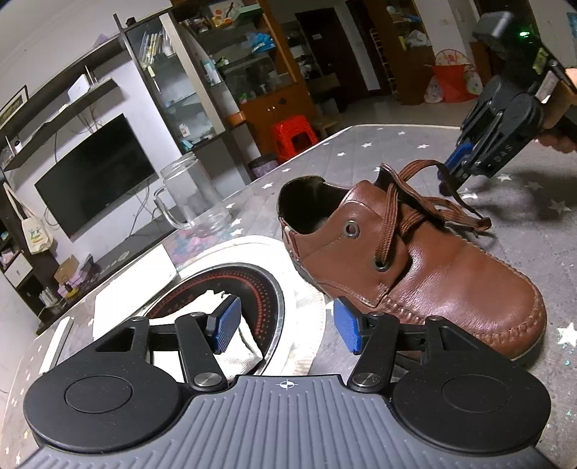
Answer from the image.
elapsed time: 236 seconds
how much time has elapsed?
236 seconds
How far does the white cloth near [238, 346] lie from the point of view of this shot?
about 0.22 m
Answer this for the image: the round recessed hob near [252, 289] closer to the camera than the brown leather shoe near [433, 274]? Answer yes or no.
no
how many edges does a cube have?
12 edges
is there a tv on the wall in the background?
yes, there is
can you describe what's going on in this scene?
a black gripper with blue-tipped fingers is in front of a speckled table holding a brown leather shoe, a clear glass mug and a white cloth on a round dark inset. another dark gripper reaches in from the right by the shoe's lace. behind the table there's a room with shelves, a wall-mounted tv and a red stool.
